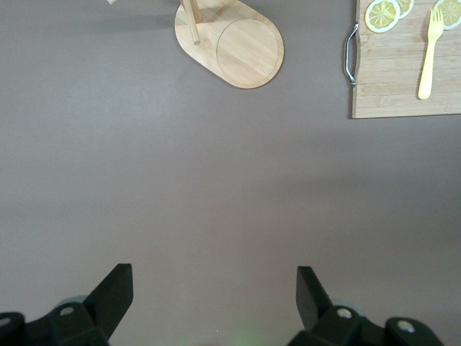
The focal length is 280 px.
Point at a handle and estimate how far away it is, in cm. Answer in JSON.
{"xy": [426, 76], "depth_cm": 52.7}
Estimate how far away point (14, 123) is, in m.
0.567
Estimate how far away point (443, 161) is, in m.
0.586
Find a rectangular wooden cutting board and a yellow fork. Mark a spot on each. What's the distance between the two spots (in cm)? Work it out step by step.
Rectangular wooden cutting board: at (391, 55), depth ≈ 52.6 cm
Yellow fork: at (436, 23), depth ≈ 50.5 cm
Difference across the image ≈ 8.5 cm
Depth difference = 52.6 − 50.5 = 2.1 cm
Total distance = √(difference across the image² + depth difference²) = √(8.5² + 2.1²) = 8.8 cm
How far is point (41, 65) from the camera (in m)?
0.544
